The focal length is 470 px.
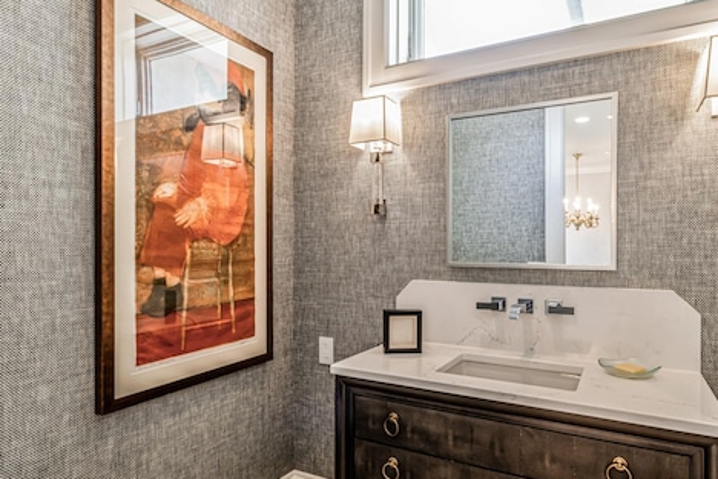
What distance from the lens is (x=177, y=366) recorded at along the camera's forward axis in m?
1.70

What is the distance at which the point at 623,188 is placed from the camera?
165 cm

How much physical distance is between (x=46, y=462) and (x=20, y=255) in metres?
0.59

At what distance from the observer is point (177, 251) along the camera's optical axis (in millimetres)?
1712

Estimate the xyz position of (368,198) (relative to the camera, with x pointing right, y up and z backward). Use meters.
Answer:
(0.05, 0.18, -2.15)

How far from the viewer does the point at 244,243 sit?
79.2 inches

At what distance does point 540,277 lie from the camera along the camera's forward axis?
1775 mm

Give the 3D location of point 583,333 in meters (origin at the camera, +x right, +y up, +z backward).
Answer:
(0.81, -0.34, -1.68)

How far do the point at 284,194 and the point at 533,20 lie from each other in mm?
1286

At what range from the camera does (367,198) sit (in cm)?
215

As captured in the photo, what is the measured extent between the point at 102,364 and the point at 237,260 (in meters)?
0.65

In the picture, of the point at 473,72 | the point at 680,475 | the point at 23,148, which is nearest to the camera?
the point at 680,475

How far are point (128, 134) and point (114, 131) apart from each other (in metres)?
0.05

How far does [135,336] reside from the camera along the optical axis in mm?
1566

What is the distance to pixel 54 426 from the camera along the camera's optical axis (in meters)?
1.36

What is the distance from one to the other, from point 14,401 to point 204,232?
786 mm

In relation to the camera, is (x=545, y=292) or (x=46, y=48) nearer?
(x=46, y=48)

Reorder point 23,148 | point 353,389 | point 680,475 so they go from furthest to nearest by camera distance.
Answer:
1. point 353,389
2. point 23,148
3. point 680,475

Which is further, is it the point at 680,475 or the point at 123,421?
the point at 123,421

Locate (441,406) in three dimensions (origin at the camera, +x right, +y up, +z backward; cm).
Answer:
(26, -52, -144)

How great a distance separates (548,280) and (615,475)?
0.74 metres

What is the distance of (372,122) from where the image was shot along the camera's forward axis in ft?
6.44
